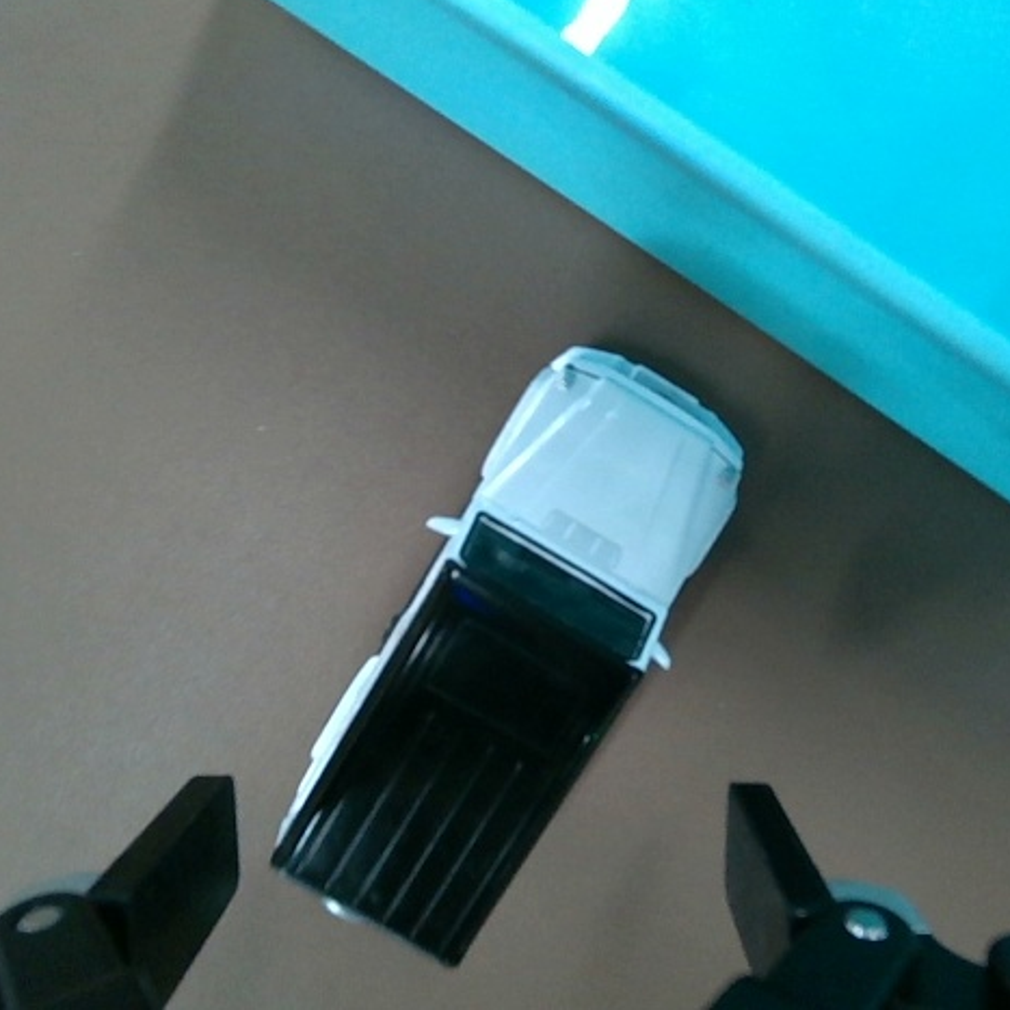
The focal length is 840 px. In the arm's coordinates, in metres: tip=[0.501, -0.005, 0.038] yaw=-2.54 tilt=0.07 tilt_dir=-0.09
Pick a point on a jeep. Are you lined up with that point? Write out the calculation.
Jeep: at (515, 729)
Spot straight below the gripper: (488, 798)
Error right in the picture: about 0.006 m
Error up in the picture: about 0.015 m
Picture right, in the arm's axes = (cos(yaw), sin(yaw)) = (cos(-2.54), sin(-2.54)) = (-0.824, -0.566)
Picture up, in the arm's axes = (-sin(yaw), cos(yaw)) = (0.566, -0.824)
Move = error right * picture right + error up * picture up = 0.006 * (-0.824, -0.566) + 0.015 * (0.566, -0.824) = (0.004, -0.016) m
New position = tip + move = (0.501, -0.005) + (0.004, -0.016) = (0.505, -0.021) m
Length of the move = sqrt(0.004^2 + (-0.016)^2) = 0.016 m
Lined up (within 0.02 m)? 0.016 < 0.02, so yes
